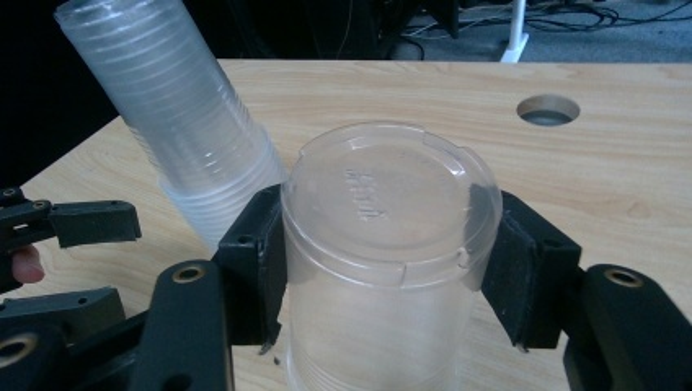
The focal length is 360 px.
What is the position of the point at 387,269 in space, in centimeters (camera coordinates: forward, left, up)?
(7.4, -0.9, -1.5)

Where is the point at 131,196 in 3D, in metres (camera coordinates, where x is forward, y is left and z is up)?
(0.364, 0.221, 0.000)

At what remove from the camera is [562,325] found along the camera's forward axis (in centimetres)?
7.5

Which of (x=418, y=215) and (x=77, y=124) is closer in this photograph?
(x=418, y=215)

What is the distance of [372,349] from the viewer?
0.085 meters

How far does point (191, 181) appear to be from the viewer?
186 millimetres

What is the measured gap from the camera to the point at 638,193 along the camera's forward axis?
0.233 metres

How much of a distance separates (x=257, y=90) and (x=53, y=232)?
0.329m

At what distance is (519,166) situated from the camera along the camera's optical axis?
0.894ft

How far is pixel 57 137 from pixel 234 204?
3.892 ft

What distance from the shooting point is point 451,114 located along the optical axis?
33.9 cm

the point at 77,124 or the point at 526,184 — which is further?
the point at 77,124

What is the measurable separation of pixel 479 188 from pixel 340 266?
4.1 cm

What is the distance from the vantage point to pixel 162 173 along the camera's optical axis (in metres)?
0.190

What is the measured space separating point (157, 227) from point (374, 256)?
0.989ft

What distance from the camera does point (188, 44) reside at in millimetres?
161

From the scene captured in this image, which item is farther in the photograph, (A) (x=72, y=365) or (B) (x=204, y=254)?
(B) (x=204, y=254)
